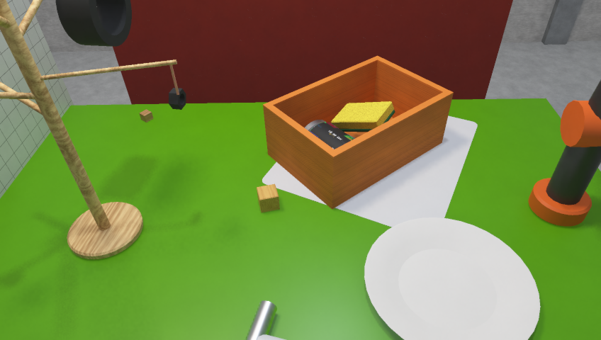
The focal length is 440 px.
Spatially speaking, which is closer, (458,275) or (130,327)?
(130,327)

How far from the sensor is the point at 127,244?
2.364 feet

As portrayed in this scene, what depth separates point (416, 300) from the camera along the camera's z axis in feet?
2.07

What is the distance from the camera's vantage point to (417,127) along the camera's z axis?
81.4 centimetres

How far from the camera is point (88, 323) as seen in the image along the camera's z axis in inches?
24.59

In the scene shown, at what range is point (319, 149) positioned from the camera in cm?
72.3

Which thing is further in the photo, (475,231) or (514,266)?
(475,231)

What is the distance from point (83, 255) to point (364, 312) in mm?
450

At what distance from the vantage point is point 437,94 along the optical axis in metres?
0.85

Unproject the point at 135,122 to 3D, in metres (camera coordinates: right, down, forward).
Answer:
(-0.377, -0.109, 1.003)

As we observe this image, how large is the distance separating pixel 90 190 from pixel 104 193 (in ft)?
0.49

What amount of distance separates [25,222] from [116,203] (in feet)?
0.53

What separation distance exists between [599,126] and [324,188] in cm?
41.6

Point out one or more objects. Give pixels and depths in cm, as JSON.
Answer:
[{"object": "nut", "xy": [177, 99], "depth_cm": 60.3}, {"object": "block", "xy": [146, 115], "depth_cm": 99.1}, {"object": "plate", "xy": [450, 283], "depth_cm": 65.1}, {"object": "sponge", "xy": [363, 116], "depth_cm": 81.9}]

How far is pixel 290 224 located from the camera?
2.476 ft

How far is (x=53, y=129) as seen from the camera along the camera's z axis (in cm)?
60.2

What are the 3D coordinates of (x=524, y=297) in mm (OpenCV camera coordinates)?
(315, 178, 617)

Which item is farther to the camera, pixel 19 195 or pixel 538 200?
pixel 19 195
